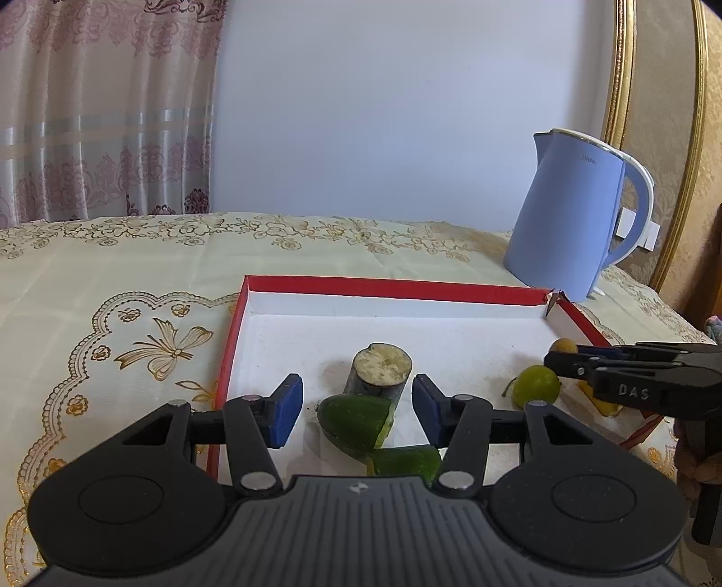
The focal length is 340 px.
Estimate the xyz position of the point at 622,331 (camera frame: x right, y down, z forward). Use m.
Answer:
(0.369, 0.042, 0.364)

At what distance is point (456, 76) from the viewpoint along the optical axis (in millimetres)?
799

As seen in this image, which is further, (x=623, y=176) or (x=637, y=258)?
(x=637, y=258)

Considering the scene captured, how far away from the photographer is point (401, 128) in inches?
36.15

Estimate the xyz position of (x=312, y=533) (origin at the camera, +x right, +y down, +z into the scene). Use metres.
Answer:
(-0.008, 0.039, 0.047)

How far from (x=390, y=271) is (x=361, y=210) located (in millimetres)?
730

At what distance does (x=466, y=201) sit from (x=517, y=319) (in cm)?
76.8

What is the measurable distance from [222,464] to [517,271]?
0.447 m

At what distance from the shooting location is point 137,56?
0.593 m

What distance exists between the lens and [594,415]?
0.219 metres

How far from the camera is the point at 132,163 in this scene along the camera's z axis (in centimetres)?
77.7

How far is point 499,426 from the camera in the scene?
0.091 m

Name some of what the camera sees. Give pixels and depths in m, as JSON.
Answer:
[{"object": "dark sugarcane stub", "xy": [381, 372], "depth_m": 0.191}, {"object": "green lime", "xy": [536, 385], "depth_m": 0.208}]

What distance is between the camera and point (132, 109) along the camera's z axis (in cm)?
68.3

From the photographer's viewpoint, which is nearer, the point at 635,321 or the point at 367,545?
the point at 367,545

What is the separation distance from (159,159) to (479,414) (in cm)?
113.2

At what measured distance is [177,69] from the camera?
76.3cm

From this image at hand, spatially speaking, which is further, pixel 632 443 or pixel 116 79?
pixel 116 79
